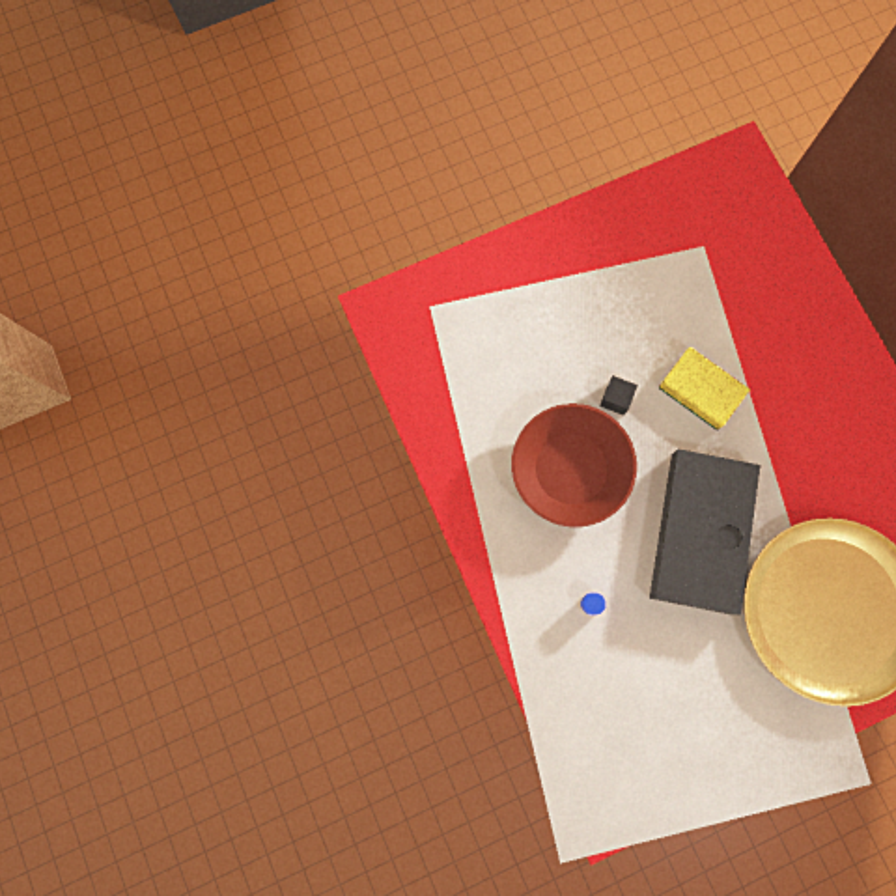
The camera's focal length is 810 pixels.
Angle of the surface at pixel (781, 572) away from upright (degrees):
90
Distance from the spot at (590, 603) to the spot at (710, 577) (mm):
143
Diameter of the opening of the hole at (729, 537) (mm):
30
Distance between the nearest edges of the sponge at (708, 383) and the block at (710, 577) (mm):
41
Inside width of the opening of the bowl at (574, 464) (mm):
143
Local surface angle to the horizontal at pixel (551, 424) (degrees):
47
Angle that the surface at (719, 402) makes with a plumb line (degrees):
90
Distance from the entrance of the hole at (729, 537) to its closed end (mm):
4
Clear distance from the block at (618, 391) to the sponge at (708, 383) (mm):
33
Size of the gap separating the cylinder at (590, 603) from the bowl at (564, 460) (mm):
77
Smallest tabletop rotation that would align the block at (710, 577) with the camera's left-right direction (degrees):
78
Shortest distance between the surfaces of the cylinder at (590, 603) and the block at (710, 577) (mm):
57
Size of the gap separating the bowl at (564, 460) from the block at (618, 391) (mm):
15
